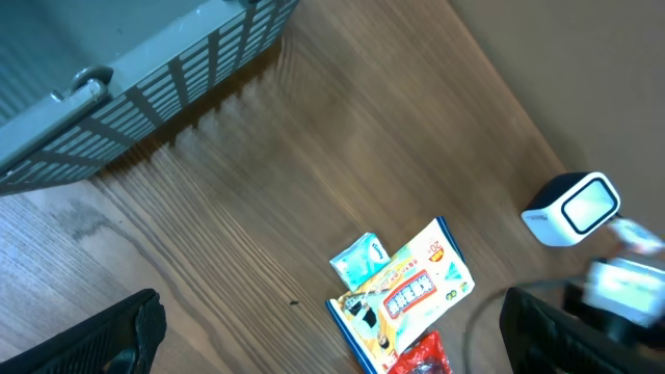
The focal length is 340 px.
Input: How far must the arm move sideways so the gripper is aligned with the packet at [364, 259]? Measure in centimeters.
Output: 4 cm right
Input: Estimate how much forward motion is left before the fingertips draw level with the packet at [364, 259]. Measure in centimeters.
Output: ~31 cm
